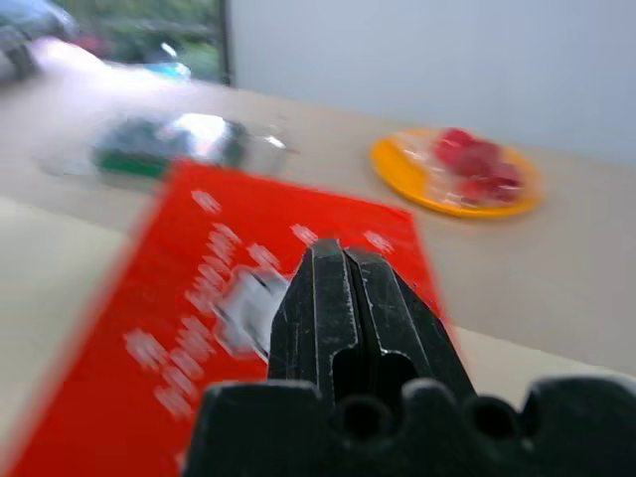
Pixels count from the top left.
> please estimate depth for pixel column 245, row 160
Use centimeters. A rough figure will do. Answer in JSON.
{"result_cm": 46}
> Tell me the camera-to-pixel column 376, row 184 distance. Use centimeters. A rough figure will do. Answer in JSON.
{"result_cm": 44}
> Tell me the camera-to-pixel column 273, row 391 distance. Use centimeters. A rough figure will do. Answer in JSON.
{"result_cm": 5}
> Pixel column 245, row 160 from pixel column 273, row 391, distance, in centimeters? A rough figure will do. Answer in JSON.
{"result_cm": 43}
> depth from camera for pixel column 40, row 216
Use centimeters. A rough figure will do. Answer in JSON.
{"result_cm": 37}
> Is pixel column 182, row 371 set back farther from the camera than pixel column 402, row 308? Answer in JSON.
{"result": true}
